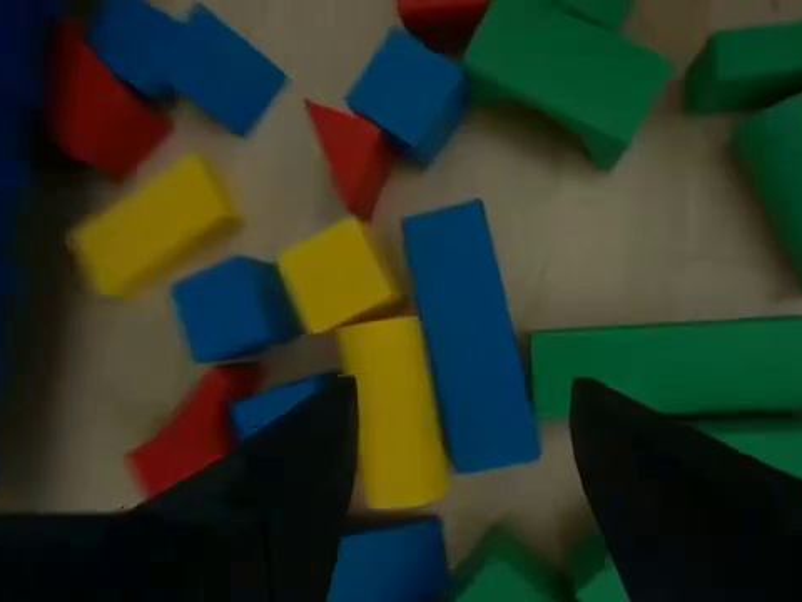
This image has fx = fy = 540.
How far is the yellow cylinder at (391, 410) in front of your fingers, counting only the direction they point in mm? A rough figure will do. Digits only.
55

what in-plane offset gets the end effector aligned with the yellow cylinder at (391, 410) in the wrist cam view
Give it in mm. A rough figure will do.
left: 20, down: 35

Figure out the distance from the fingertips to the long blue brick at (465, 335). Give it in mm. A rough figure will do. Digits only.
75

